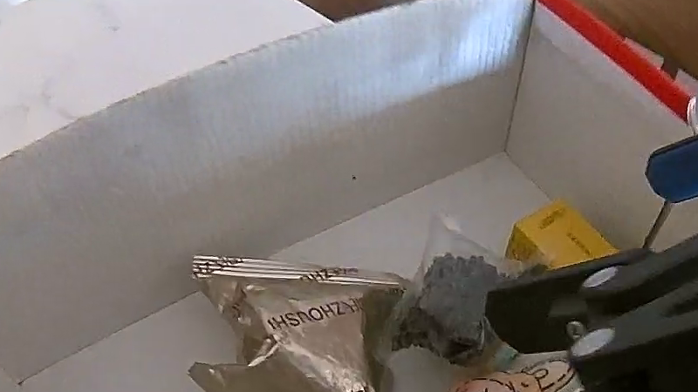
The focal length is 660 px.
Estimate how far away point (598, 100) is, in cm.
26.4
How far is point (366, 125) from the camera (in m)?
0.276
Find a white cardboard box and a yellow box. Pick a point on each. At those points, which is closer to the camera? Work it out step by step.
White cardboard box: at (56, 323), depth ≈ 24.3 cm
Yellow box: at (555, 237), depth ≈ 27.5 cm
Comparison: 24.3 < 27.5
Closer to the camera: white cardboard box
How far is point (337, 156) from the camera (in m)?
0.280
